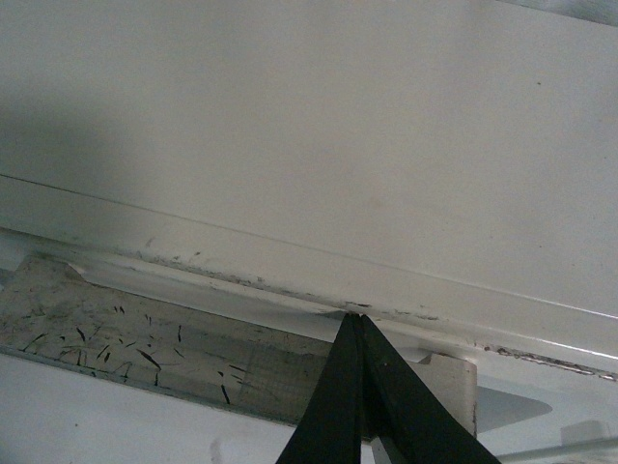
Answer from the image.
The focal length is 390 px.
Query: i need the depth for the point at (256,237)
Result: That's 4.0 in.
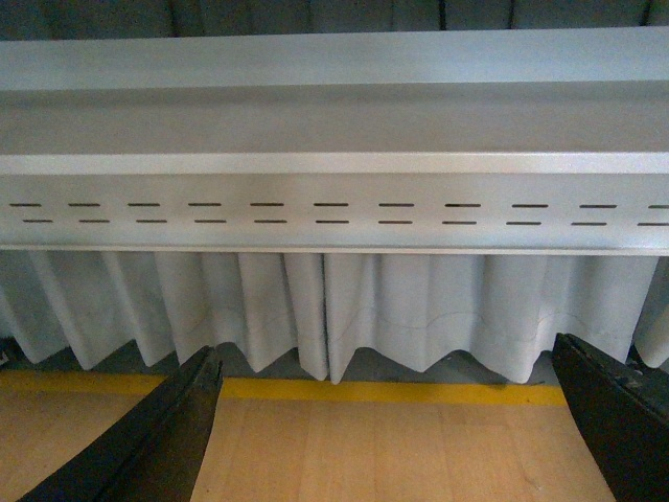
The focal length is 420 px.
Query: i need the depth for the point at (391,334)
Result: That's 30.1 in.
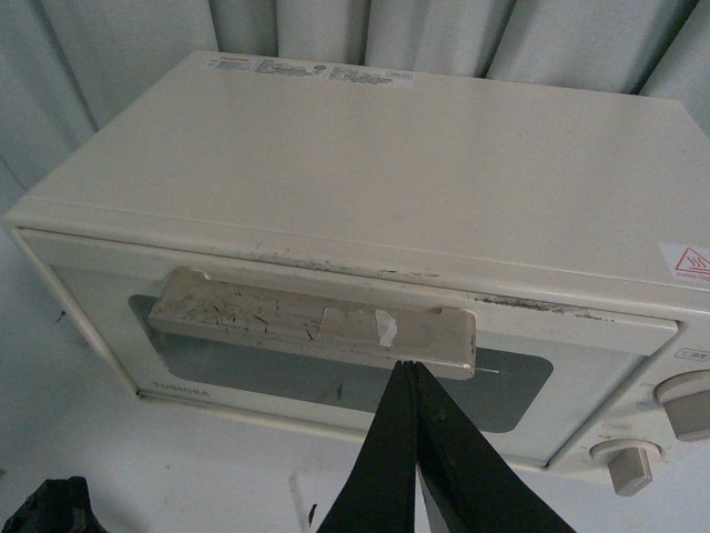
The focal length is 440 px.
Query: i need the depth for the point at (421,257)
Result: That's 7.2 in.
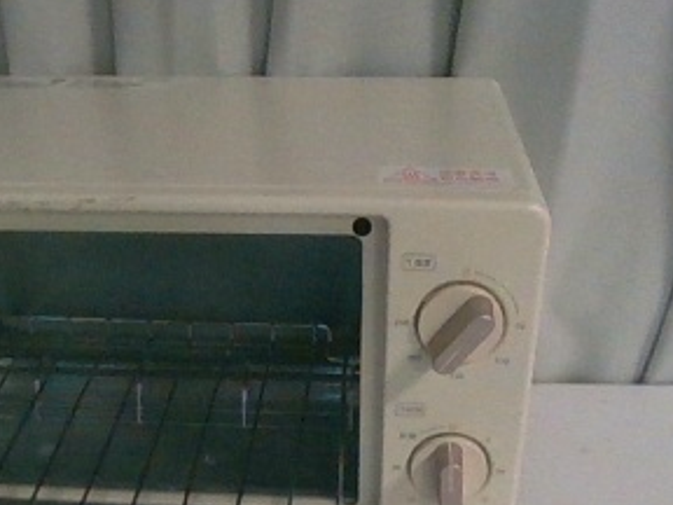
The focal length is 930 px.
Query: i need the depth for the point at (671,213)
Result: That's 22.9 in.
